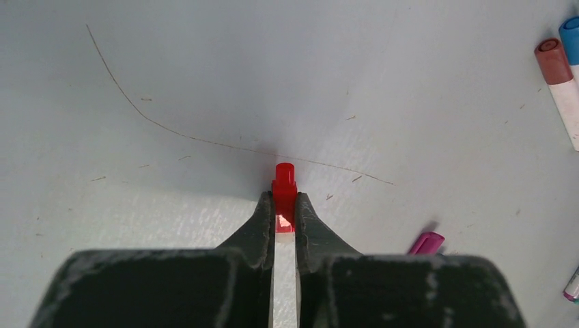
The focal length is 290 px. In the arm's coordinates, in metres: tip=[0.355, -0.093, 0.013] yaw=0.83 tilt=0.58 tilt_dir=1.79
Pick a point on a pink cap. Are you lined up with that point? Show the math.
Pink cap: at (429, 242)
Spot straight below the gripper: (281, 192)
Offset right in the picture ≈ 0.109 m
Offset up in the picture ≈ -0.060 m
Picture right, in the arm's axes = (cos(yaw), sin(yaw)) = (cos(0.83), sin(0.83)) = (0.675, 0.738)
Picture up, in the arm's axes = (-sin(yaw), cos(yaw)) = (-0.738, 0.675)
Move = offset right × picture right + offset up × picture up = 0.109 × (0.675, 0.738) + (-0.060) × (-0.738, 0.675) = (0.118, 0.040) m
Target = tip + move = (0.355, -0.093) + (0.118, 0.040) = (0.473, -0.053) m
Distance to move = √(0.118² + 0.040²) = 0.125 m
Lined up (within 0.02 m)? 0.125 ≥ 0.02, so no
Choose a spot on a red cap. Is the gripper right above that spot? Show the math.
Red cap: at (549, 51)
Spot straight below the gripper: (281, 192)
Offset right in the picture ≈ 0.166 m
Offset up in the picture ≈ 0.068 m
Picture right, in the arm's axes = (cos(yaw), sin(yaw)) = (cos(0.83), sin(0.83)) = (0.675, 0.738)
Picture up, in the arm's axes = (-sin(yaw), cos(yaw)) = (-0.738, 0.675)
Move = offset right × picture right + offset up × picture up = 0.166 × (0.675, 0.738) + 0.068 × (-0.738, 0.675) = (0.062, 0.168) m
Target = tip + move = (0.355, -0.093) + (0.062, 0.168) = (0.417, 0.075) m
Distance to move = √(0.062² + 0.168²) = 0.179 m
Lined up (within 0.02 m)? 0.179 ≥ 0.02, so no
